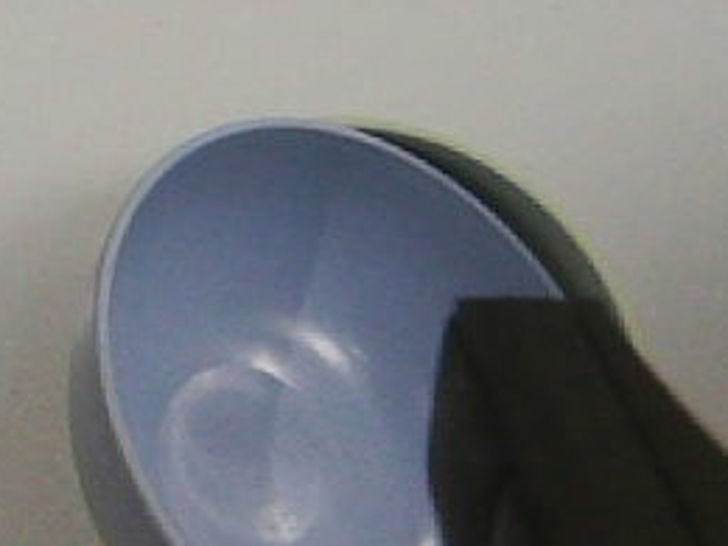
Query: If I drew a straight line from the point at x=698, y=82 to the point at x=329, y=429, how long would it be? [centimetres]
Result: approximately 16 centimetres
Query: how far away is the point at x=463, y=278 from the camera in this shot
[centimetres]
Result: approximately 37 centimetres
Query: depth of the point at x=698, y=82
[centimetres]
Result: approximately 43 centimetres
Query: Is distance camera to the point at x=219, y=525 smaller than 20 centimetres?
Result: no
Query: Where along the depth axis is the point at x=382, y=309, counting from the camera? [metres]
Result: approximately 0.37 metres
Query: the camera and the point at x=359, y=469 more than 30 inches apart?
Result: no
